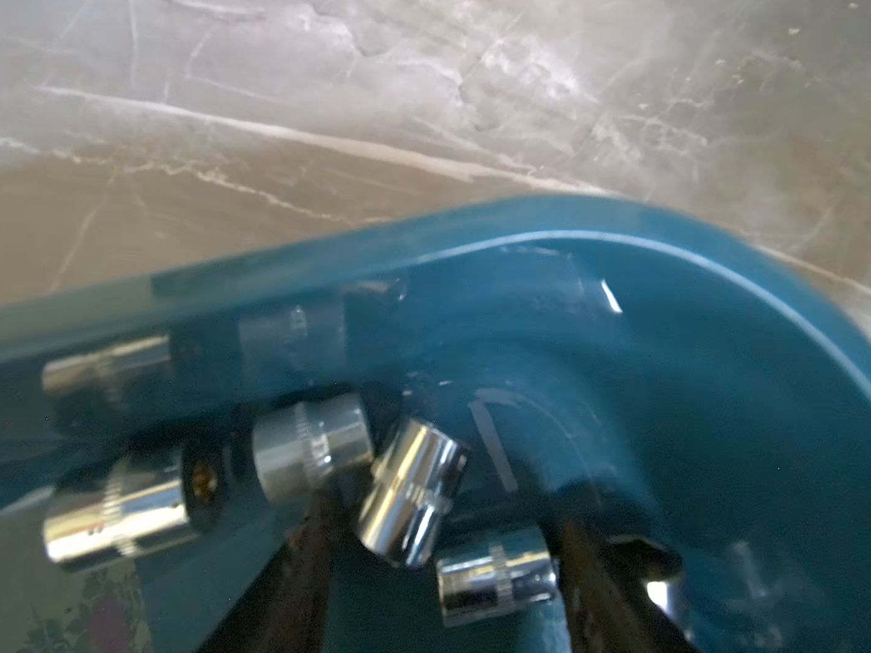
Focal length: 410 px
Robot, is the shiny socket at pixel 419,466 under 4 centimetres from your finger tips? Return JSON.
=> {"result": true}
